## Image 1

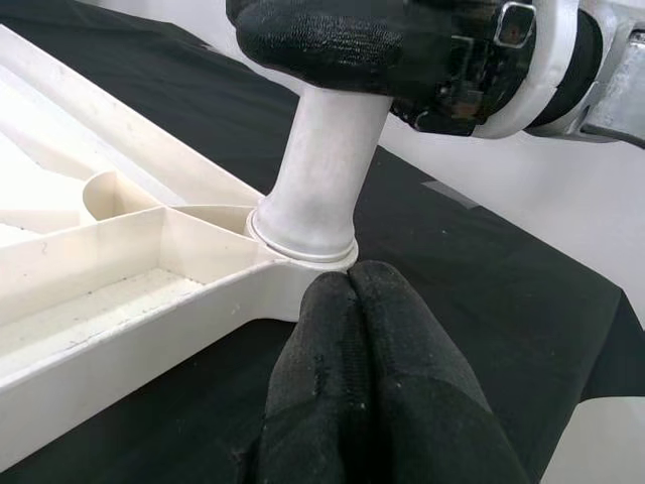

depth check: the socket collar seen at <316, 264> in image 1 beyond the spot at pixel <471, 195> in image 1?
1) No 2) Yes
1)
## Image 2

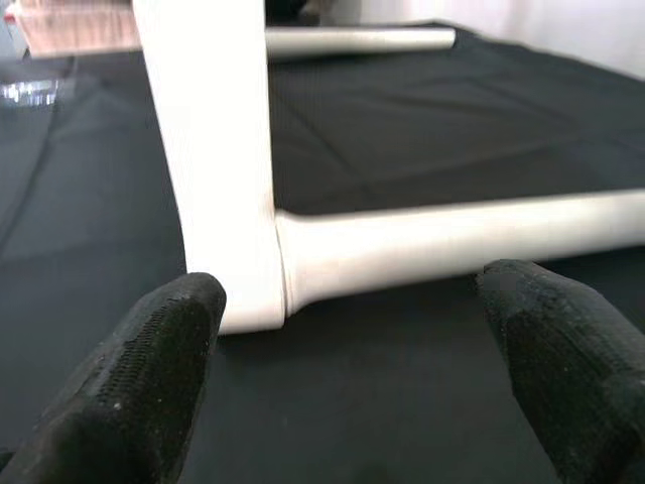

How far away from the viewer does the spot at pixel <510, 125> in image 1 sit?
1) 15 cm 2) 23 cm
1)
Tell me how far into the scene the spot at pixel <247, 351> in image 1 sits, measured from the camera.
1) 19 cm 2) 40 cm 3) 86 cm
1)
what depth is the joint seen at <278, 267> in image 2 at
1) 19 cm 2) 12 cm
1)
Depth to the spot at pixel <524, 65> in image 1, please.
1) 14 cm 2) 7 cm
1)
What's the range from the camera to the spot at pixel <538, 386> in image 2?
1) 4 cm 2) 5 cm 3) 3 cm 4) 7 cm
4)
